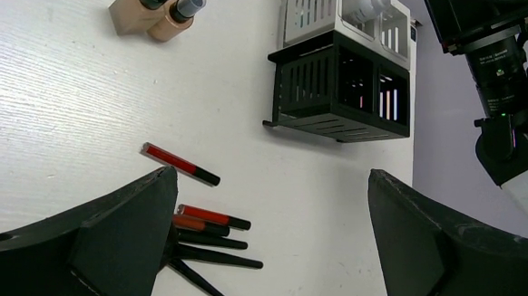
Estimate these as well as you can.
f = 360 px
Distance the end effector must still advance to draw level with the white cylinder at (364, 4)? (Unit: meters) 0.351 m ahead.
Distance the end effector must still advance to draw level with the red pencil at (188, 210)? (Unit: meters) 0.117 m ahead.
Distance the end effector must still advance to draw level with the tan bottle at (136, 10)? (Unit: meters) 0.233 m ahead.
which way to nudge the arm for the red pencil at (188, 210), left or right Pretty sure it's left.
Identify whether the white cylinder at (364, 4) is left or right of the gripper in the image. From what I can see, right.
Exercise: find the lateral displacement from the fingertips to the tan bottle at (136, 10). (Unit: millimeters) Close to 140 mm left.
